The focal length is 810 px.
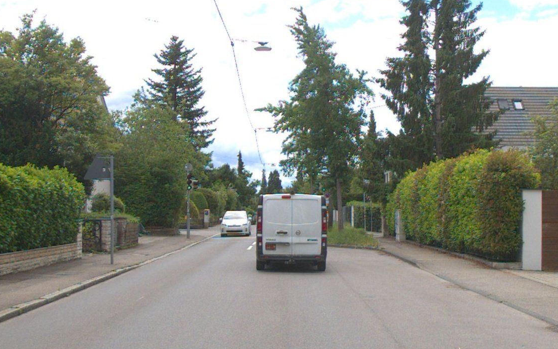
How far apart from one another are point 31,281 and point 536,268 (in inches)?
509

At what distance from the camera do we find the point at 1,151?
3280 centimetres

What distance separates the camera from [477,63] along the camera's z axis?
140ft

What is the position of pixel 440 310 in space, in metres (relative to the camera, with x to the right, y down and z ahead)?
(2.66, 2.12, 13.13)

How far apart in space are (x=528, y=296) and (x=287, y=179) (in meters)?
49.1

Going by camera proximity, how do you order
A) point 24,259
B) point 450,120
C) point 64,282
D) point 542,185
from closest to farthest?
point 64,282 < point 24,259 < point 542,185 < point 450,120

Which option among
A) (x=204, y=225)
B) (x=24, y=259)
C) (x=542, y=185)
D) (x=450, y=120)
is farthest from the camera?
(x=204, y=225)

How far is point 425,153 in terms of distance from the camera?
42.4m

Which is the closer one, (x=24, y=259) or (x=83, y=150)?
(x=24, y=259)

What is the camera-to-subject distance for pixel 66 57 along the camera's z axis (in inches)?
1356

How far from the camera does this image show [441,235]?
27.6 m

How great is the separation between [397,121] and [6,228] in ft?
101

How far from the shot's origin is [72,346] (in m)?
9.46

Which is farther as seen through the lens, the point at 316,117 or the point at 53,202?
the point at 316,117

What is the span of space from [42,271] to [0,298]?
610 cm

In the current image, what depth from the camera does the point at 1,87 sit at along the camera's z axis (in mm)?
34483

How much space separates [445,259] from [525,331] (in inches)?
553

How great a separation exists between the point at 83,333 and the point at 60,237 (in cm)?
1240

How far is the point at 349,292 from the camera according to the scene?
15980mm

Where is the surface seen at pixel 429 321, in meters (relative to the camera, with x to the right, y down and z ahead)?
(2.21, 2.05, 11.76)

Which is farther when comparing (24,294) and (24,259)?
(24,259)

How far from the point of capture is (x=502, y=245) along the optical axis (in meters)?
21.6

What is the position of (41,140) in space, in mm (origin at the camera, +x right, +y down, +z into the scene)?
(-9493, -1295, 33030)
